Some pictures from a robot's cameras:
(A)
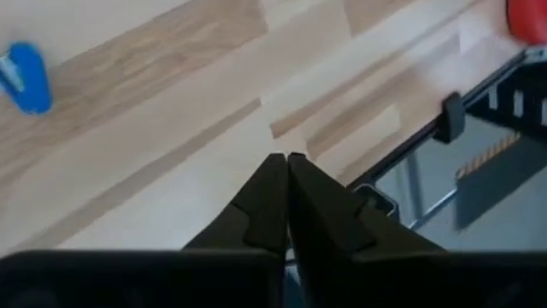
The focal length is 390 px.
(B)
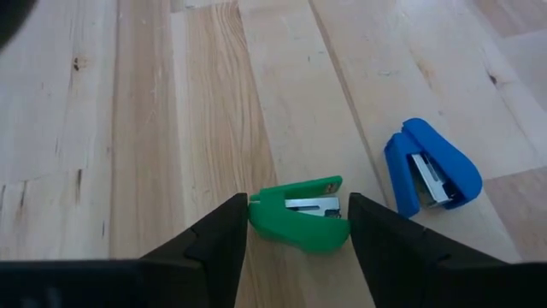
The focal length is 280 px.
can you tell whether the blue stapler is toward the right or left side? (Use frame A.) left
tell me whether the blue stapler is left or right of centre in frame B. right
